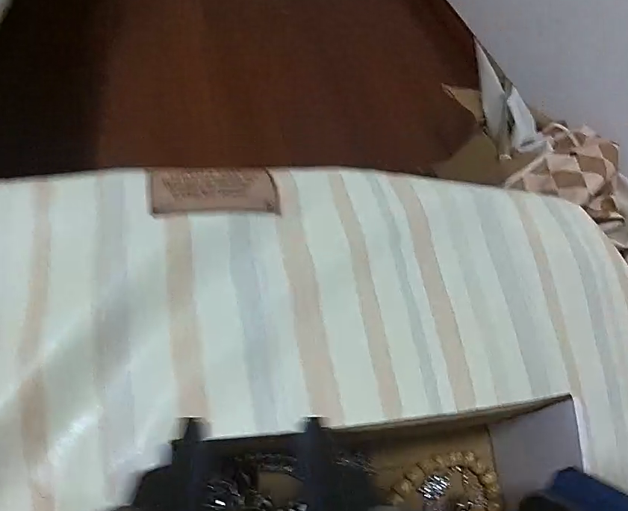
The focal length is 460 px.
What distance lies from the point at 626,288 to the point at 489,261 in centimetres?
14.1

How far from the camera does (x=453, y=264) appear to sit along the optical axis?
0.915ft

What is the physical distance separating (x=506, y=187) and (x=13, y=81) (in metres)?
1.016

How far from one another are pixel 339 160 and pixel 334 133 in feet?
0.249

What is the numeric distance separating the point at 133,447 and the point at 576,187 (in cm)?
64.8

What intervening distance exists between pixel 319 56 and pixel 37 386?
1053mm

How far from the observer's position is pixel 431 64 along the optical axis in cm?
117.3

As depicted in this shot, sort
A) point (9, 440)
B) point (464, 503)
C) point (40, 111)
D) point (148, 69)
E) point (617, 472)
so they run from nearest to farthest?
point (9, 440), point (464, 503), point (617, 472), point (40, 111), point (148, 69)

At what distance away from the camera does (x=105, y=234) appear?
0.747 feet

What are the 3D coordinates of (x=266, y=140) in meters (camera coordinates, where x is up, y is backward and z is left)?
(0.229, -0.890, 0.090)

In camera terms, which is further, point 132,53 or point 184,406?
point 132,53

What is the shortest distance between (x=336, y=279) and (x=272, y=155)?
0.665m

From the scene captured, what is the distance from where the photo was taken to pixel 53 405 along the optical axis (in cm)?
18.0

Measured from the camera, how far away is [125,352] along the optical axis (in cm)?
20.2

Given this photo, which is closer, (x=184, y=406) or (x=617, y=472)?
(x=184, y=406)

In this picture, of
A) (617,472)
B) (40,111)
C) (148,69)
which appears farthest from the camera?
(148,69)

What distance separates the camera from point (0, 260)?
20.6cm

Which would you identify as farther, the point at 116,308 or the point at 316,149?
the point at 316,149

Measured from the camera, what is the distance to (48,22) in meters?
0.937

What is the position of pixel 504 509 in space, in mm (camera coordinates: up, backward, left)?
(-133, -207, -110)

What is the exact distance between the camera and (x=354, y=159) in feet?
3.034

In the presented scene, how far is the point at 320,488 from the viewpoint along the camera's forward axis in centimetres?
8.6

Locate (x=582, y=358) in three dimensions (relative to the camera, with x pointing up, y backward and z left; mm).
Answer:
(-64, -275, -190)
